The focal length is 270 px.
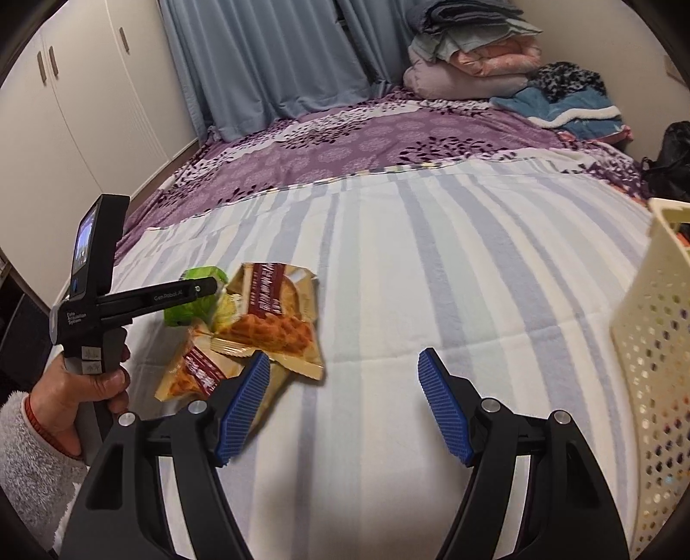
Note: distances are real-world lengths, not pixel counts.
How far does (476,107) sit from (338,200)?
3.027 ft

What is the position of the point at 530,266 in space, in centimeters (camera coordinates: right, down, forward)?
(16.0, -1.5, 18.8)

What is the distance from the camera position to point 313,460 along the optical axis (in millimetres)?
136

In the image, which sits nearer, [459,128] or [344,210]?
[344,210]

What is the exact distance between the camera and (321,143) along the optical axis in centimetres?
76.8

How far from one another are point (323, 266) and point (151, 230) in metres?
0.71

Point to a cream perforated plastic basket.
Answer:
(655, 357)

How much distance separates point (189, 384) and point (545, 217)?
37.3 cm

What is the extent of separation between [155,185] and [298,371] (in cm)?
118.3

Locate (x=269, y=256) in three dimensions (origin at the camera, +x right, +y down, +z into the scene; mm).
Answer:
(-86, -32, 297)

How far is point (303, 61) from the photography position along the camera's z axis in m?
0.95

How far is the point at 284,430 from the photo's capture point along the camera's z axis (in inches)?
6.07

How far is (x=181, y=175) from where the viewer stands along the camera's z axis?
0.99 metres

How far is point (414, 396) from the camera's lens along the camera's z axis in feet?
0.49

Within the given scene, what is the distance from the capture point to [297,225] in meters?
0.33

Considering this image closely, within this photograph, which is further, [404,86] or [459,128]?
[404,86]

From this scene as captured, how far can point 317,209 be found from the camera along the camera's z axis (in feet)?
1.16

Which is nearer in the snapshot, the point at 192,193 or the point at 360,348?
the point at 360,348
